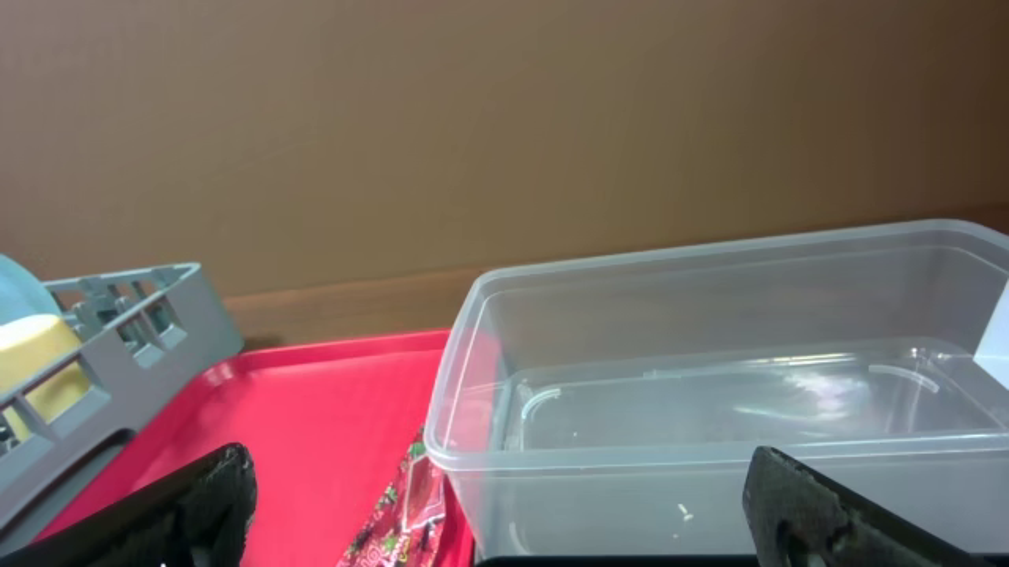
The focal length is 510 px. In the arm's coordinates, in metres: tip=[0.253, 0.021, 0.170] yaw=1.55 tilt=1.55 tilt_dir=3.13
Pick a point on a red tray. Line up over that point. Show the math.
Red tray: pixel (320, 403)
Going straight down, the gripper lands: below the image
Error right in the image ~ -0.187 m
Error up in the image ~ 0.269 m
Image right, in the arm's axes = (cos(yaw), sin(yaw)) = (cos(1.55), sin(1.55)) = (0.021, 1.000)
Image up, in the arm's axes = (-sin(yaw), cos(yaw)) = (-1.000, 0.021)
Move = error right * image right + error up * image up = -0.187 * (0.021, 1.000) + 0.269 * (-1.000, 0.021) = (-0.273, -0.181) m
Target = tip + move = (0.253, 0.021) + (-0.273, -0.181) = (-0.020, -0.160) m
Length of the move = sqrt((-0.273)**2 + (-0.181)**2) = 0.328 m
Already lined up (within 0.02 m)? 0.328 >= 0.02, so no
